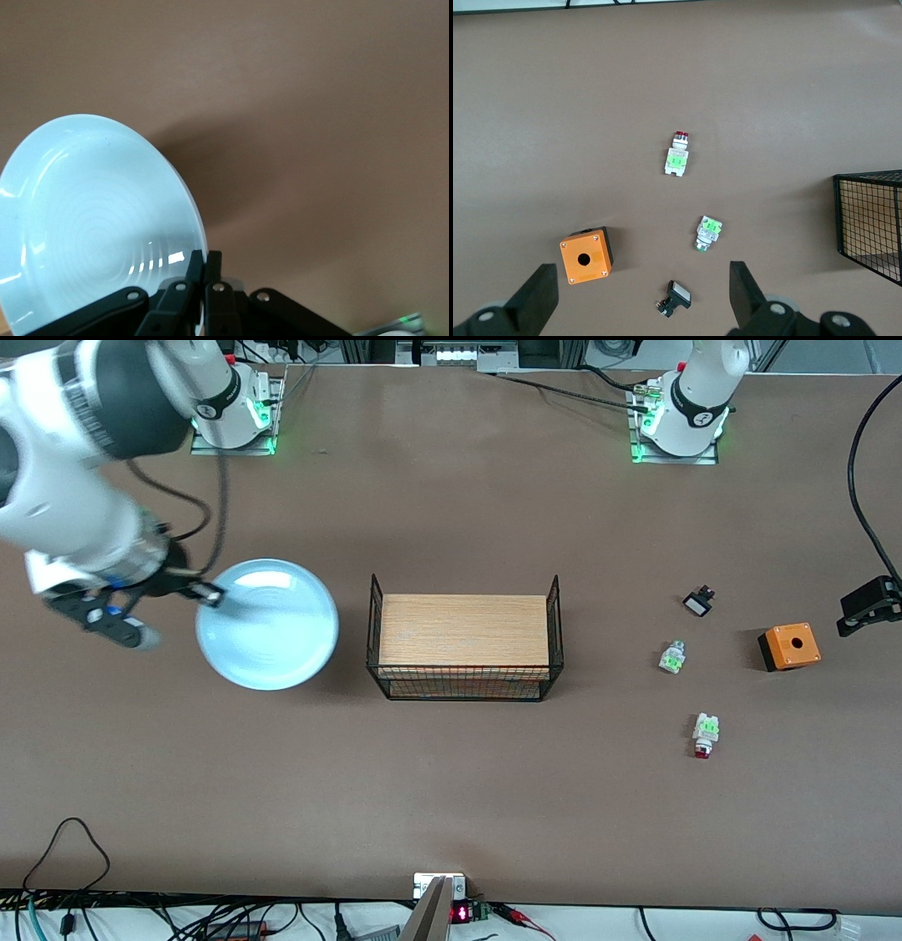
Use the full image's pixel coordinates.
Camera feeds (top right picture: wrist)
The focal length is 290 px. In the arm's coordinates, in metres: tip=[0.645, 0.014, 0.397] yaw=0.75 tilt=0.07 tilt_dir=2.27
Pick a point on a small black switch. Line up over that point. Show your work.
Small black switch: pixel (675, 297)
Where the gripper would land: (658, 187)
Gap right in the image ≈ 0.029 m
Gap up in the image ≈ -0.203 m
Image right, in the arm's axes = (cos(yaw), sin(yaw)) = (cos(0.75), sin(0.75)) = (0.732, 0.682)
Image up, in the arm's axes = (-sin(yaw), cos(yaw)) = (-0.682, 0.732)
Move = gap right · image right + gap up · image up = 0.029 · (0.732, 0.682) + (-0.203) · (-0.682, 0.732) = (0.160, -0.129) m
Target = tip + move = (0.645, 0.014) + (0.160, -0.129) = (0.805, -0.115) m
Distance to move = √(0.160² + (-0.129)²) = 0.206 m
Already lined up (within 0.02 m)? 0.206 ≥ 0.02, so no
